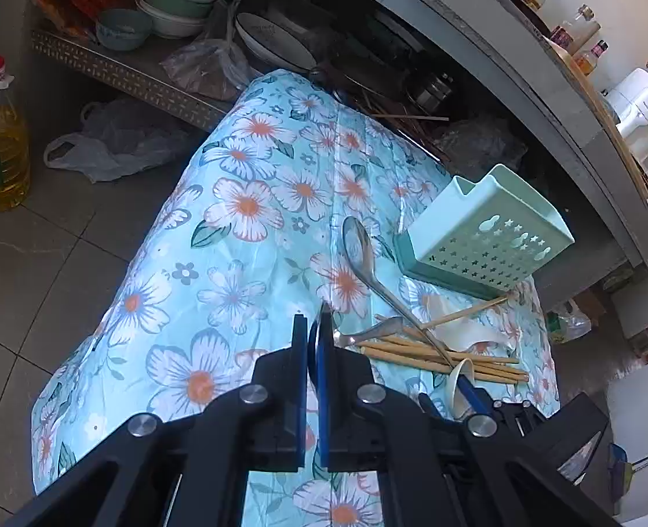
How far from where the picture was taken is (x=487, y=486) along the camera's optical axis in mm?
54

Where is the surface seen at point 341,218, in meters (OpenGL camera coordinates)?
(0.017, 0.044, -0.349)

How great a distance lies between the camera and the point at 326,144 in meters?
0.404

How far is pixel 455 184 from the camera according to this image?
1.082 feet

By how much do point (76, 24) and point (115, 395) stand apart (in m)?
0.642

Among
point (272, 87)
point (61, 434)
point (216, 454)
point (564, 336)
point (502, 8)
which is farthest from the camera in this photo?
point (564, 336)

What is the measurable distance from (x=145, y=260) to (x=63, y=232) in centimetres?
58.2

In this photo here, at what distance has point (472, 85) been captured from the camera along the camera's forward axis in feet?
2.579

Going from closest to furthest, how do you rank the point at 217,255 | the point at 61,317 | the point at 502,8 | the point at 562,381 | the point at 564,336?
the point at 217,255 < the point at 502,8 < the point at 61,317 < the point at 564,336 < the point at 562,381

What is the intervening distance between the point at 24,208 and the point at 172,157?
39.8 cm

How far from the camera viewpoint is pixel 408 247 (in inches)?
14.89

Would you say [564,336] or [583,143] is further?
[564,336]

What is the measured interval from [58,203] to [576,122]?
1.019m

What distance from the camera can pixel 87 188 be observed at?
70.0 cm

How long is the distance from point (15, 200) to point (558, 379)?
236.5 cm

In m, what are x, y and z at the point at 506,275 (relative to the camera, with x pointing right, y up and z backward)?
(0.232, -0.019, -0.410)

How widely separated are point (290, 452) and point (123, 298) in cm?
19.7

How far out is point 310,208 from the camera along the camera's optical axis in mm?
329

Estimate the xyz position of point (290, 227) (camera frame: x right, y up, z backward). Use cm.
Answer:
(-2.9, 3.1, -29.9)

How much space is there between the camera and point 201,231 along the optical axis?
0.832 feet

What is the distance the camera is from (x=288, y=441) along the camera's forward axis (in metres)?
0.072

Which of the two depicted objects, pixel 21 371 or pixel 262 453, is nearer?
pixel 262 453

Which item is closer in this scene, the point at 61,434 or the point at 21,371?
the point at 61,434
